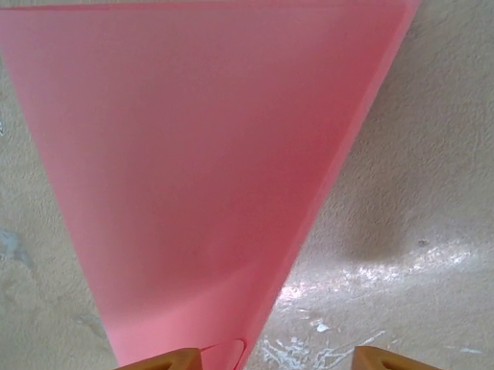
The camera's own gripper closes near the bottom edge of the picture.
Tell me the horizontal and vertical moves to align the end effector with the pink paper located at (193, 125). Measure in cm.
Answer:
left: 2.3 cm / up: 5.1 cm
